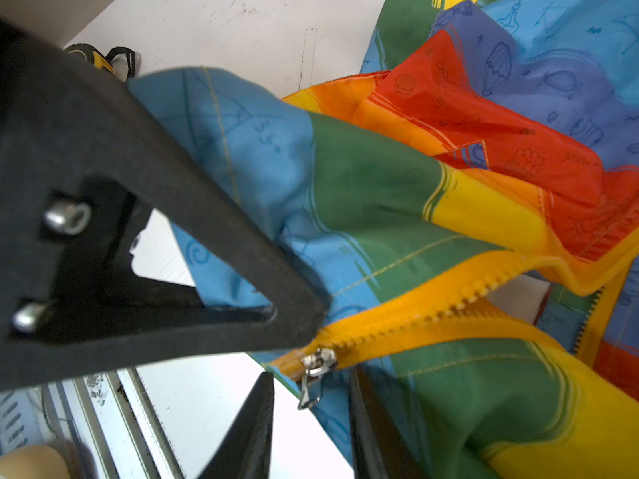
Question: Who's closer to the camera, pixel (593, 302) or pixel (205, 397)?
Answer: Pixel (593, 302).

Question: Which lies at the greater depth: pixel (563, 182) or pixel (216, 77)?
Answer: Pixel (563, 182), I'd say.

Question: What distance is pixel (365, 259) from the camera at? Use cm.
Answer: 8 centimeters.

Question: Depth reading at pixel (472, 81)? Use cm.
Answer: Depth: 18 centimeters.

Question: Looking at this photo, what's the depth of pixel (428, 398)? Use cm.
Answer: Roughly 8 centimeters.

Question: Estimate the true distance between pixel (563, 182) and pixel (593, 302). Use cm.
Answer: 7 centimeters

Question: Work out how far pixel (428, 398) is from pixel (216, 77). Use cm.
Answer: Roughly 11 centimeters in a straight line.

